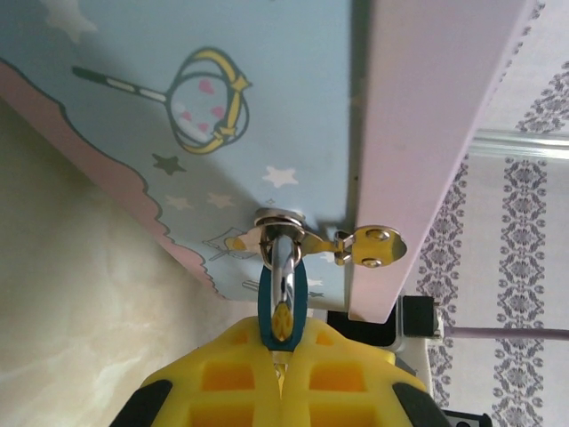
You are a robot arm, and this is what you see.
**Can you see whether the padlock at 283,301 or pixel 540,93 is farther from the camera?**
pixel 540,93

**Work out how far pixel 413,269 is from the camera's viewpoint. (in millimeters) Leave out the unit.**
643

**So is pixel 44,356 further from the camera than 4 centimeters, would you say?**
Yes.

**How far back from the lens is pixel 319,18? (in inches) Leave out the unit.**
1.6

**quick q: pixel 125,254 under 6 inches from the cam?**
Yes.

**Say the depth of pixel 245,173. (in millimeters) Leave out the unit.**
69

